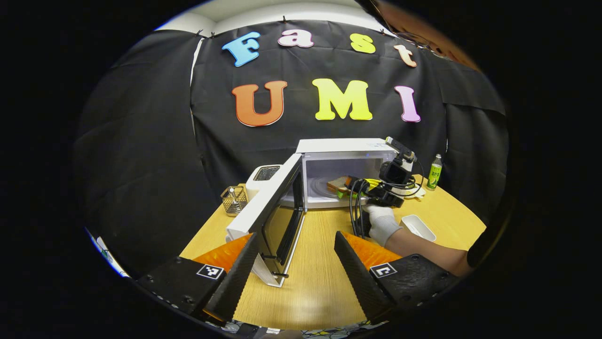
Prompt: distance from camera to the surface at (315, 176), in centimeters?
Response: 65.6 centimeters.

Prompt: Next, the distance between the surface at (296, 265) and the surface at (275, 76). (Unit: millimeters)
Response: 941 millimeters.

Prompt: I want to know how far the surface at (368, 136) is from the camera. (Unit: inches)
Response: 31.7 inches.

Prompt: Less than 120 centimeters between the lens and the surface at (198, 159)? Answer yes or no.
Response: Yes.

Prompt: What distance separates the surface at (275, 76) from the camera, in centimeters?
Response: 66.7 centimeters.

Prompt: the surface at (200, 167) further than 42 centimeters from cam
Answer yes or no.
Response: Yes.

